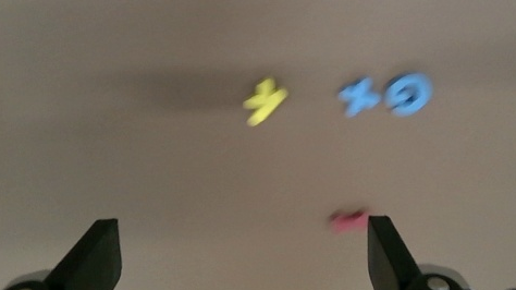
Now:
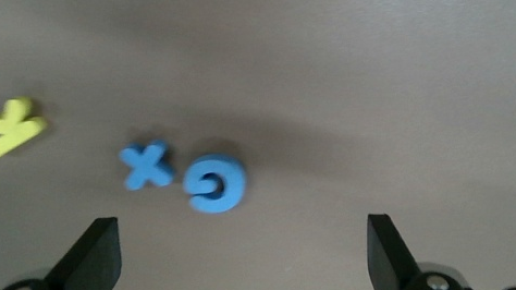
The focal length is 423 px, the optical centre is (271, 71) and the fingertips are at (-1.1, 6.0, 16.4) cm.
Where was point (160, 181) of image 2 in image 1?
[369, 105]
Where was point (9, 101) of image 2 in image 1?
[258, 84]
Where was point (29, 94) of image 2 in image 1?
[270, 74]
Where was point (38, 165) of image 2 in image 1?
[285, 119]
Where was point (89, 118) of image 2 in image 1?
[313, 77]
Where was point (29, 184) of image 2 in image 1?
[283, 134]
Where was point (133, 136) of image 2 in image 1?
[345, 79]
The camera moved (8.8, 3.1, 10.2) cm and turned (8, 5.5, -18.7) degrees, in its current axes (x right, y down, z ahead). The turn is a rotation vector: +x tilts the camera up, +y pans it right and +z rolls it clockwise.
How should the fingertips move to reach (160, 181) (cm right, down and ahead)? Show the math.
In image 1: (369, 105)
Lens distortion: small
Without the rotation = (369, 105) rotated by (-8, -5.5, 18.7) degrees = (304, 187)
Parallax in x = 304 - 160 = 144 px
Pixels from centre = 304 - 271 = 33 px
Depth = (focal length · move right - pixels from centre · move ahead) / parallax = (423 · 8.8 - 33 · 10.2) / 144 = (3722.4 - 336.6) / 144 = 3385.8 / 144 = 23.5 cm
Right of the camera = (x - centre x) · depth / focal length = (160 - 271) · 23.5 / 423 = -6.2 cm
Down from the camera = (y - centre y) · depth / focal length = (181 - 71) · 23.5 / 423 = 6.1 cm
Offset = (right, down, depth) - fingertips = (-6.2, 6.1, 23.5) - (-1.1, 6.0, 16.4) = (-5.1, 0.1, 7.1) cm
Between the fingers? no
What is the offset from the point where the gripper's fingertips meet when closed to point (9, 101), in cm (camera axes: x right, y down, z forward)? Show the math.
In image 1: (258, 84)
Lens distortion: small
Without the rotation = (258, 84) rotated by (-8, -5.5, 18.7) degrees = (204, 131)
Parallax in x = 204 - 9 = 195 px
Pixels from centre = 204 - 271 = -67 px
Depth = (focal length · move right - pixels from centre · move ahead) / parallax = (423 · 8.8 - (-67) · 10.2) / 195 = (3722.4 - (-683.4)) / 195 = 4405.8 / 195 = 22.6 cm
Right of the camera ≈ -14.2 cm
Down from the camera ≈ 1.6 cm
Offset = (right, down, depth) - fingertips = (-14.2, 1.6, 22.6) - (-1.1, 6.0, 16.4) = (-13.1, -4.4, 6.2) cm
Between the fingers? no
